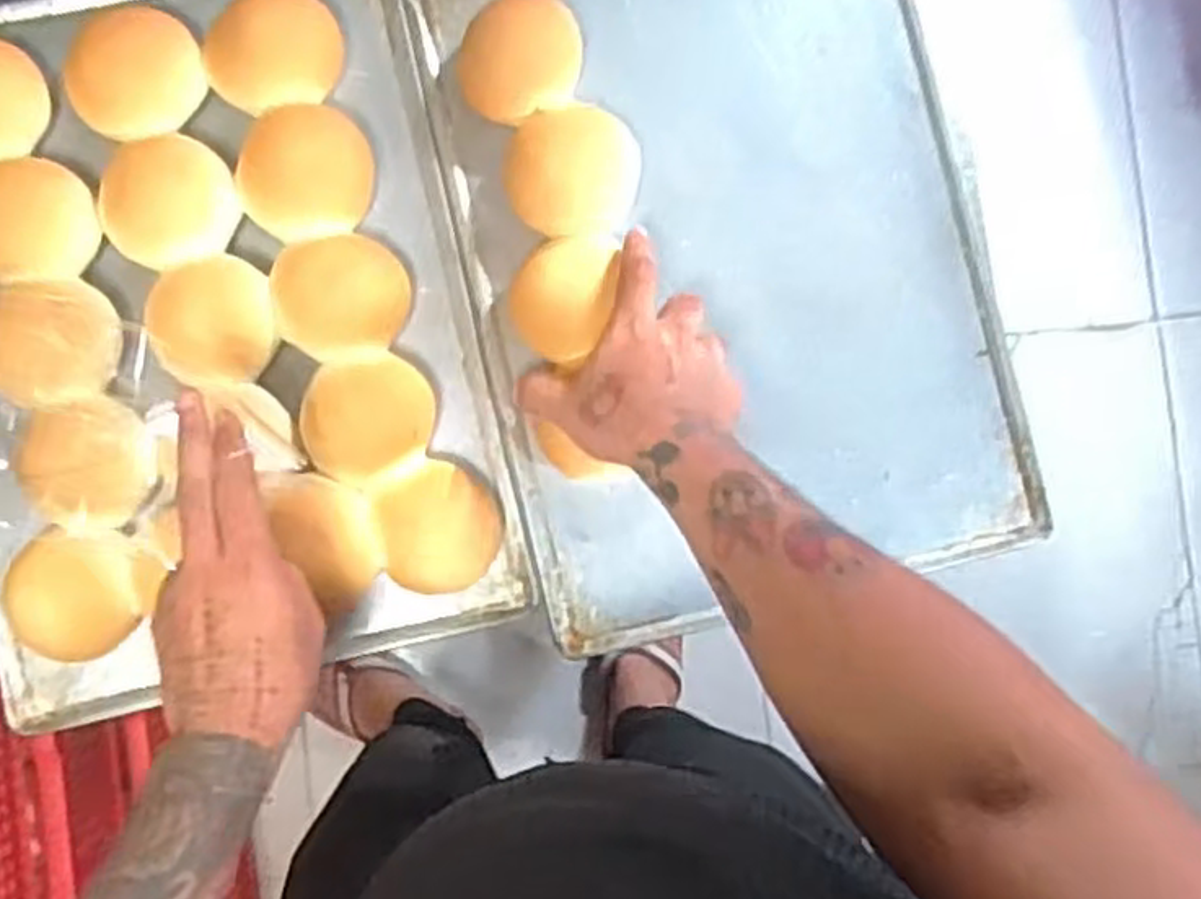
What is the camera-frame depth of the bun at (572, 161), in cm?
68.4
